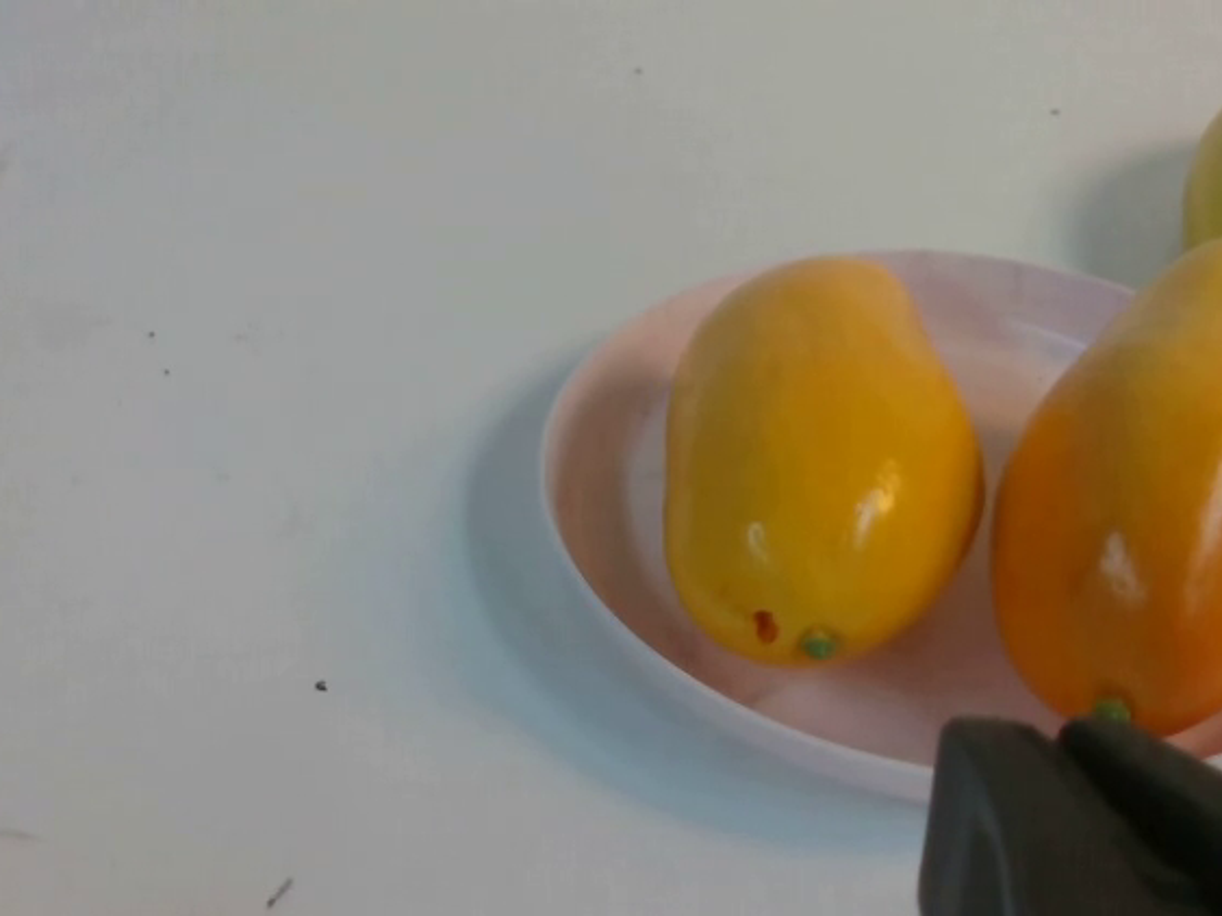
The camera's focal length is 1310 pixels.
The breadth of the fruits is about 6.2 centimeters.
